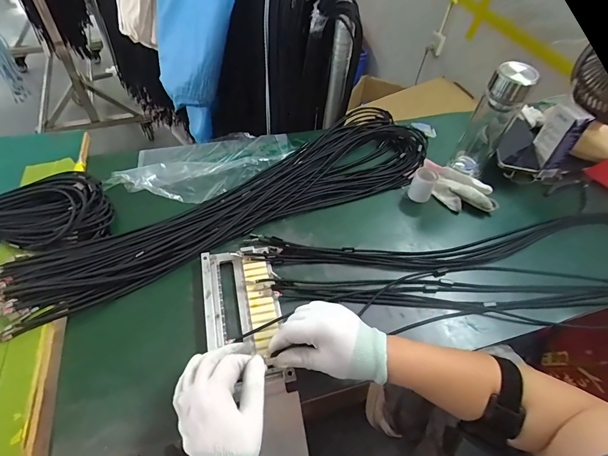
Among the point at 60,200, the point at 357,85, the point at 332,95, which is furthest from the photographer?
the point at 357,85

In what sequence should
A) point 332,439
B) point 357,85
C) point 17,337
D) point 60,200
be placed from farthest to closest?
point 357,85
point 332,439
point 60,200
point 17,337

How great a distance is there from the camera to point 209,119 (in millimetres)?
937

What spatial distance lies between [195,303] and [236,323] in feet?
0.204

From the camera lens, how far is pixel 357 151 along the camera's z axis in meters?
0.673

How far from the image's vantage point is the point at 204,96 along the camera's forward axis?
33.84 inches

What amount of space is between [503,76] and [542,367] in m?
0.641

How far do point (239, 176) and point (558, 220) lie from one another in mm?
582

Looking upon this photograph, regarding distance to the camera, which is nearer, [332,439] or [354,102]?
[332,439]

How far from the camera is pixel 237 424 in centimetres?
31.1

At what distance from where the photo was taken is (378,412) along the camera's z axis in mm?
756

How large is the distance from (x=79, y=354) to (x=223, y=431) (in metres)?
0.233

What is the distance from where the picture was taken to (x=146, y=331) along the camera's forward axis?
44.7 cm

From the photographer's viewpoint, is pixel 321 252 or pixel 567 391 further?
pixel 321 252

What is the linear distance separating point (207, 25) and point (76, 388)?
0.706 meters

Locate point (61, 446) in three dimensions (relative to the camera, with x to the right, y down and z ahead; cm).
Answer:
(-25.5, 23.0, 36.1)

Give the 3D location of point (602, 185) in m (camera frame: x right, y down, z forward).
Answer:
(0.598, -0.086, 0.686)

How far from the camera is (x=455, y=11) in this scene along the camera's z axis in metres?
1.592

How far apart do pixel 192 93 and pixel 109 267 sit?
0.542 metres

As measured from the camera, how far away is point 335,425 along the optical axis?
0.833 meters

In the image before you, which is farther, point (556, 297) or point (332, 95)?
point (332, 95)

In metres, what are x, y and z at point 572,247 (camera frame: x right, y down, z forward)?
(0.473, 0.034, 0.603)

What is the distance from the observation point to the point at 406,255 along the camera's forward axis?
20.92 inches
